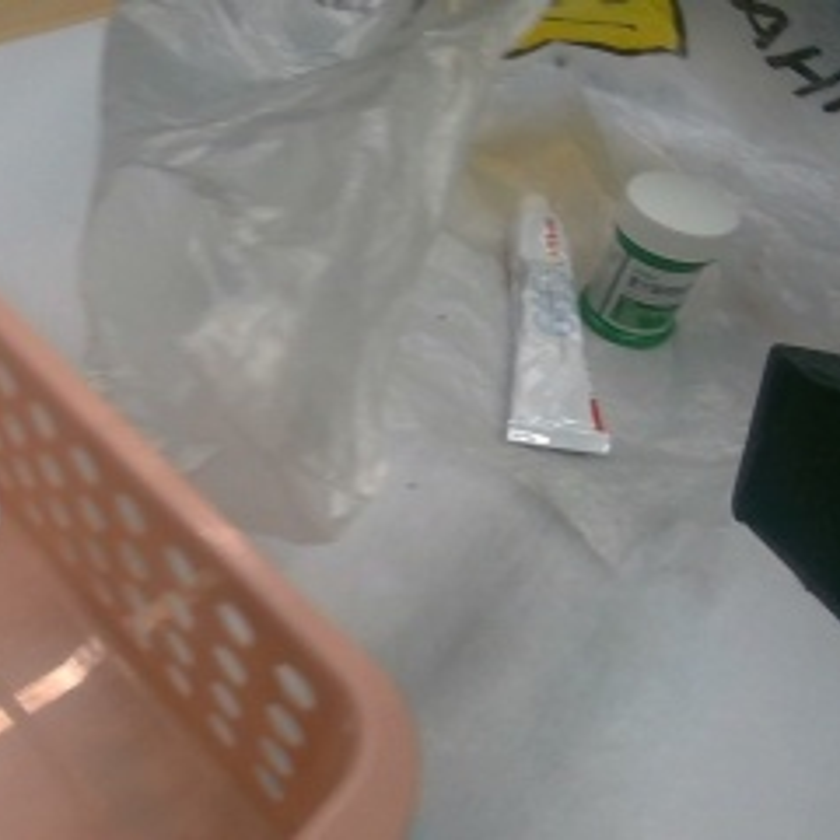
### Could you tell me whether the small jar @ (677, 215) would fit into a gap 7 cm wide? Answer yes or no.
yes

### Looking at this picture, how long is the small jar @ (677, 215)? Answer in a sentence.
My estimate is 6.3 cm.

